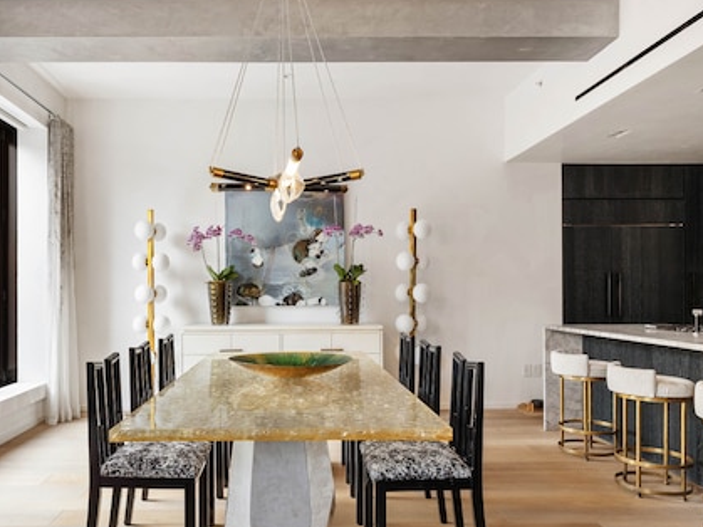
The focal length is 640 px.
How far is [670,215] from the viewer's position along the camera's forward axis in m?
6.61

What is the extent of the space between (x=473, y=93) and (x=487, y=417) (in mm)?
3040

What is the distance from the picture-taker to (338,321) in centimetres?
602

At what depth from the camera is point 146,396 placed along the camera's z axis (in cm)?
341

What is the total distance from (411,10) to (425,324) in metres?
2.87

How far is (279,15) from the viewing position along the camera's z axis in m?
3.96

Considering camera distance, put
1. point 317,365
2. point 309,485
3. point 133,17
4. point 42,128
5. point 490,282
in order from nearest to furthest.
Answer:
point 309,485 → point 317,365 → point 133,17 → point 42,128 → point 490,282

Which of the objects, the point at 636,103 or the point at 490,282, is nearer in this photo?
the point at 636,103

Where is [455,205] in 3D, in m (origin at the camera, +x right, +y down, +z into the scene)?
(0.99, -0.55, 6.33)

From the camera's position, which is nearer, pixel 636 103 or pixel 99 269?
pixel 636 103

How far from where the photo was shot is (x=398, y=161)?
247 inches

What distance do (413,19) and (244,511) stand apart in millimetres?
3068

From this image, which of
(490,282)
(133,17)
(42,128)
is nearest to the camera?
(133,17)

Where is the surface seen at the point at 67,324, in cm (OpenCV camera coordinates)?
(-251, 54, 545)

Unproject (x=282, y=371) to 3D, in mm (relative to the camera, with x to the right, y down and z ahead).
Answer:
(-310, 486, 2839)

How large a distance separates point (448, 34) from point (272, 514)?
119 inches

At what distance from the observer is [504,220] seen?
6406 mm

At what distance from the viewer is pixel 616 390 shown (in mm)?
3999

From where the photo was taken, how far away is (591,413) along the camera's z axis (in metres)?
5.02

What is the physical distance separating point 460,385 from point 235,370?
4.29 feet

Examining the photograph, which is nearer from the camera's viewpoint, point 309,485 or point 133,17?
point 309,485

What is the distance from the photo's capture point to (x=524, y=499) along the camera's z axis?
11.9 feet

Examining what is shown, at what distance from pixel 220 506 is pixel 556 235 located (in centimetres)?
436
